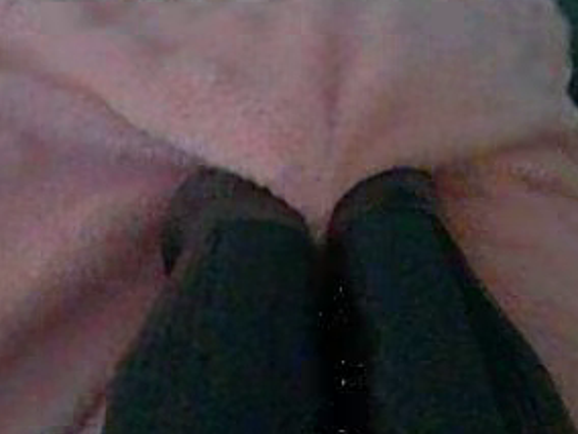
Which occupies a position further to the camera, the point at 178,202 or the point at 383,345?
the point at 178,202

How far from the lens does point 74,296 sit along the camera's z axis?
0.094m

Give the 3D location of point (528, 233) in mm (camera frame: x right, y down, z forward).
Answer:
(29, 2, 103)

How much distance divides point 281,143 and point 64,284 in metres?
0.030

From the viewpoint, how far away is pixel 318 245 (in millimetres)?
84

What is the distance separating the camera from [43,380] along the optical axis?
88mm

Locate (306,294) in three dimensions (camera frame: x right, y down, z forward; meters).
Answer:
(0.001, 0.006, 0.071)

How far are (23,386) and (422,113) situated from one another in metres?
0.056

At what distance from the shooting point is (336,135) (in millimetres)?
95

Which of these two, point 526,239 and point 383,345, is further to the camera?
point 526,239

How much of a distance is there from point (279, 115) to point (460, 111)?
0.026 metres

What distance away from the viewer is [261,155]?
0.300 feet

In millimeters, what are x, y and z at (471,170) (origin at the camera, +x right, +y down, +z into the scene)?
(23, -6, 106)

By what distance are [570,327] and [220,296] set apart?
1.61 inches

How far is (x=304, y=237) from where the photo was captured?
0.079 metres

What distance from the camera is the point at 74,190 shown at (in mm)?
102

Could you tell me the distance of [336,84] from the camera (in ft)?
0.338

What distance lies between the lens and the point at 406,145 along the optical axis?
0.319 ft

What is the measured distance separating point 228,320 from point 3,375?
33 millimetres

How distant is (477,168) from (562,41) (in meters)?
0.051
